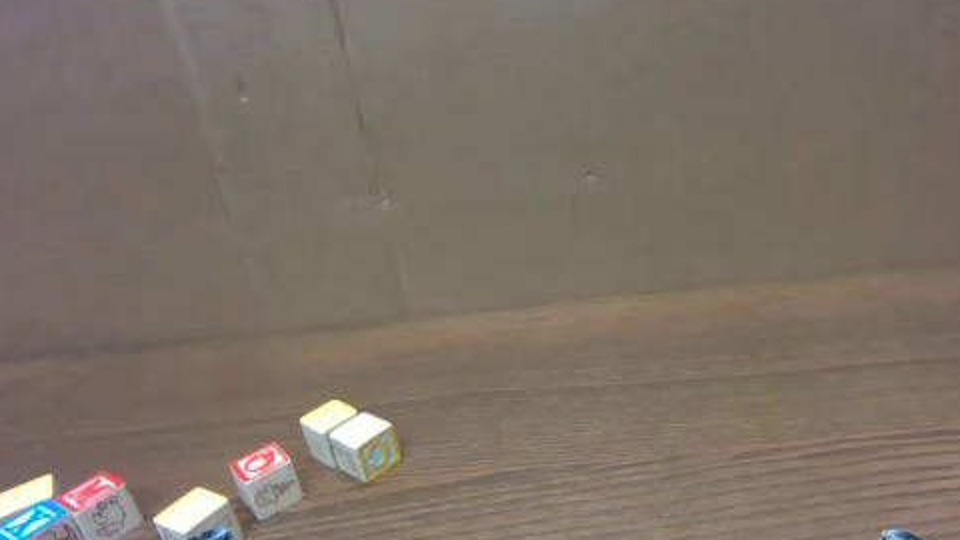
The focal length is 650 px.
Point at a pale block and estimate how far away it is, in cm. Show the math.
Location: (103, 507)
Opposite edges: (84, 482), (120, 535)
Apparent size = √((120 − 84)² + (535 − 482)²) = 64 px
Physical size ≈ 3.9 cm
Distance = focal length × physical size ÷ apparent size = 650 × 3.9 ÷ 64 = 39.6 cm
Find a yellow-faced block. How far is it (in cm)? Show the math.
Location: (201, 513)
Opposite edges: (154, 520), (232, 513)
Apparent size = √((232 − 154)² + (520 − 513)²) = 78 px
Physical size ≈ 4.1 cm
Distance = focal length × physical size ÷ apparent size = 650 × 4.1 ÷ 78 = 34.2 cm
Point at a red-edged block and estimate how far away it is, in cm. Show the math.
Location: (263, 471)
Opposite edges: (252, 452), (281, 509)
Apparent size = √((281 − 252)² + (509 − 452)²) = 64 px
Physical size ≈ 4.0 cm
Distance = focal length × physical size ÷ apparent size = 650 × 4.0 ÷ 64 = 40.6 cm
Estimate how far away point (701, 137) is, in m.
0.572
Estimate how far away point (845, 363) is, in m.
0.473
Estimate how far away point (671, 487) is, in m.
0.378
